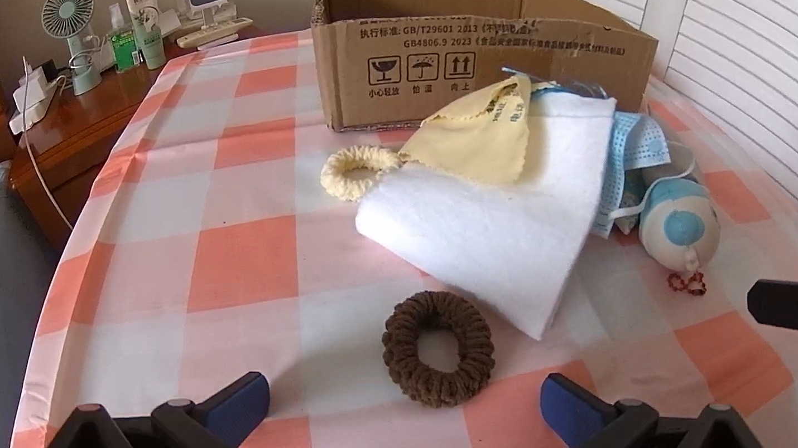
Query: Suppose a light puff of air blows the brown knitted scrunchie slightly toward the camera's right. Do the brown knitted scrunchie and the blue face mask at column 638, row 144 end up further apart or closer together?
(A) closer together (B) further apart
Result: (A) closer together
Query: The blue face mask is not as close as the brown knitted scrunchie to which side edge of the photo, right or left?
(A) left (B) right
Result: (A) left
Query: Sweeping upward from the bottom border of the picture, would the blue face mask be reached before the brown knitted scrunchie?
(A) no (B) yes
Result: (A) no
